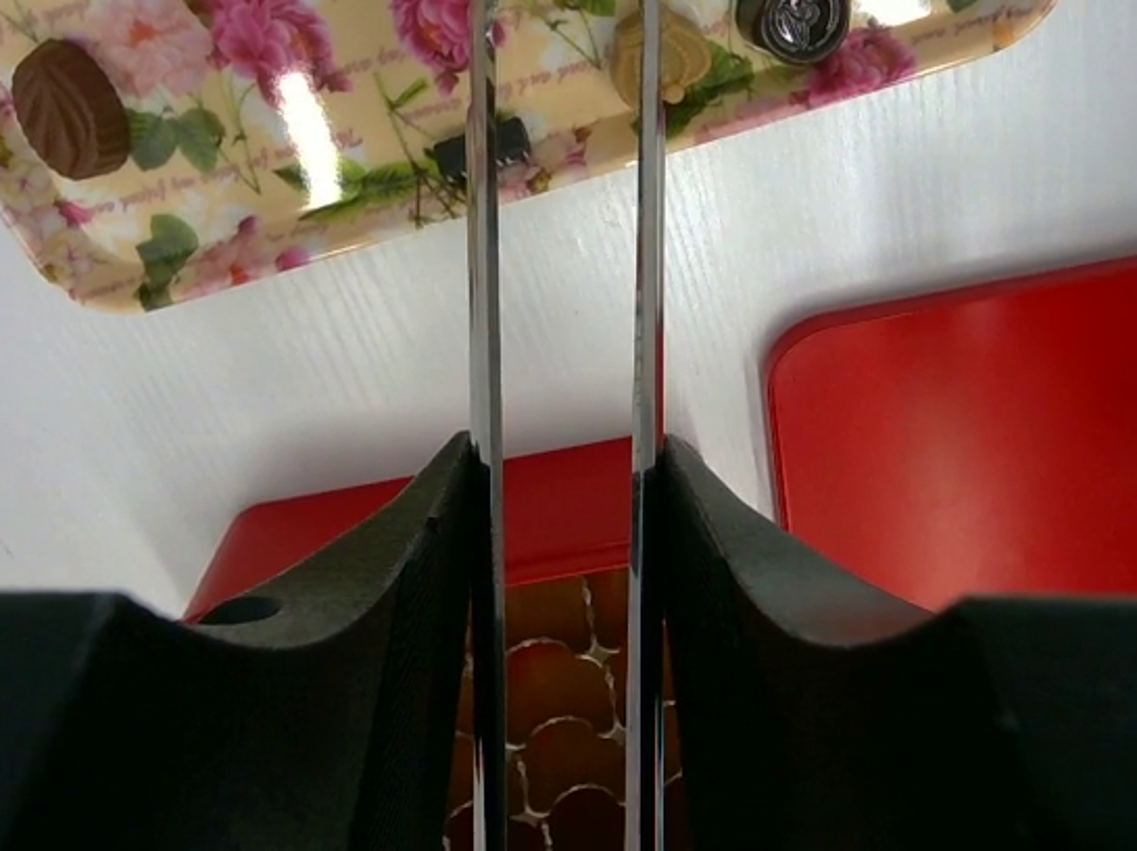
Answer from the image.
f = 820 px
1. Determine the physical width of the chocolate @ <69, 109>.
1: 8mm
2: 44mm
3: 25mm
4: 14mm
3
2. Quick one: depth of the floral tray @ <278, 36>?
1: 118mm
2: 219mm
2
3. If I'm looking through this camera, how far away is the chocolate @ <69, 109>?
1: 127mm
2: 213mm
2
